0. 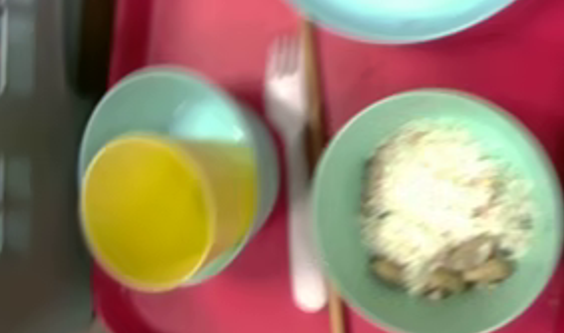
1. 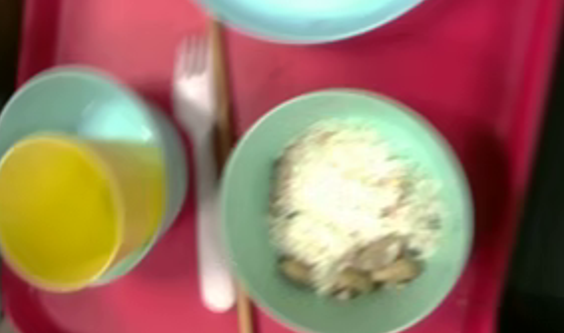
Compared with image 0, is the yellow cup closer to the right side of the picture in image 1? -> No
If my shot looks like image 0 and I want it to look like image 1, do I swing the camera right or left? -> Right
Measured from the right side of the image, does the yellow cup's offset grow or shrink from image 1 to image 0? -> Shrink
